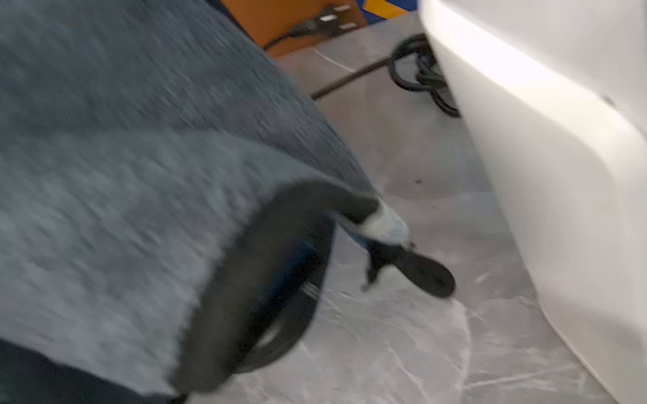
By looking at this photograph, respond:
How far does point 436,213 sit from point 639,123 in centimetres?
26.8

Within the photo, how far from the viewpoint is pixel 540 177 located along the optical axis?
12.3 centimetres

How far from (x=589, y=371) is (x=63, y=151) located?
0.776 feet

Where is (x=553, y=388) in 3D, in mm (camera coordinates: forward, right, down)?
(232, 121, 92)

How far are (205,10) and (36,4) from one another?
3.4 centimetres

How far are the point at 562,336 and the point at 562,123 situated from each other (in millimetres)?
184

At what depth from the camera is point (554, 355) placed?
0.241 metres

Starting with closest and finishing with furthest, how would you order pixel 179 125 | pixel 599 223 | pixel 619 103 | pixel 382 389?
pixel 619 103 < pixel 599 223 < pixel 179 125 < pixel 382 389

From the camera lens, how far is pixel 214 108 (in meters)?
0.131

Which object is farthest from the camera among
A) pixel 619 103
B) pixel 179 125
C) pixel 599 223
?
pixel 179 125

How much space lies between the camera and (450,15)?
12.8cm

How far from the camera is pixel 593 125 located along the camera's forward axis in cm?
8.7

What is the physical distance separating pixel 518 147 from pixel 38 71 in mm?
110

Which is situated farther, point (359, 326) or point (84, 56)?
point (359, 326)

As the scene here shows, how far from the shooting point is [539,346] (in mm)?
249

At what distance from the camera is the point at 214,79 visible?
0.434ft

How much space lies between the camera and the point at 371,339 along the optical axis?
1.045 feet

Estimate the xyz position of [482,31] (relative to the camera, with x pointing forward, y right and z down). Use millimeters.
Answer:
(117, 40, -40)

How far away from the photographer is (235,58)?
0.134 meters

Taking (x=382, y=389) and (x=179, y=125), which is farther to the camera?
(x=382, y=389)

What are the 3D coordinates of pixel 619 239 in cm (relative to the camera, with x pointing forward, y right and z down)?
(10.2, 7.0, 0.8)

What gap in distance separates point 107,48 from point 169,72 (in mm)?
12

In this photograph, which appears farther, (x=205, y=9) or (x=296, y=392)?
(x=296, y=392)
